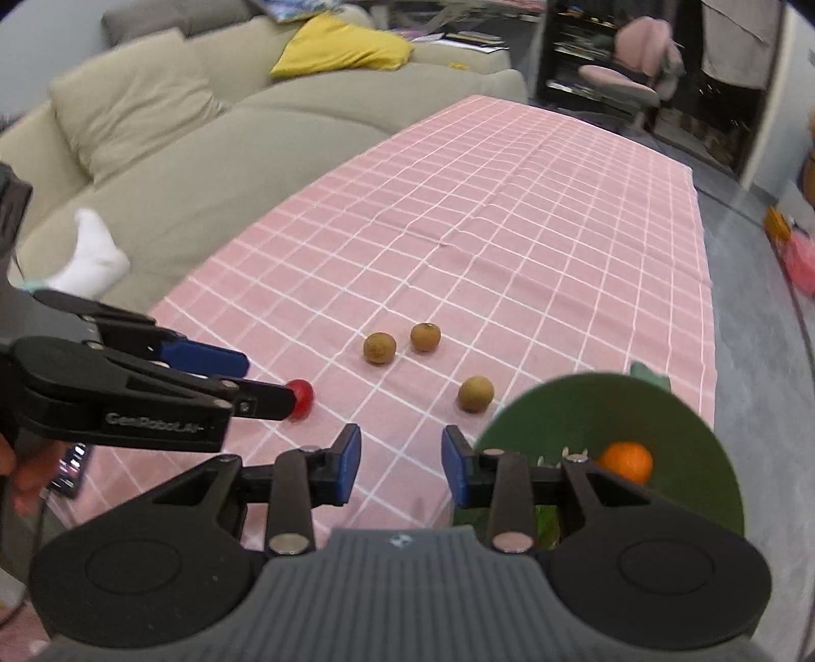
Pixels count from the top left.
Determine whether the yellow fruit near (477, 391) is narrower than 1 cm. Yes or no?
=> no
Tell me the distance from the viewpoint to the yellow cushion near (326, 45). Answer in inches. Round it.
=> roughly 40 in
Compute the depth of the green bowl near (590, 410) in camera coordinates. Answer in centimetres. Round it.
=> roughly 23 cm
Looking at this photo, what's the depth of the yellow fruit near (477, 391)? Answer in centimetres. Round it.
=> roughly 28 cm
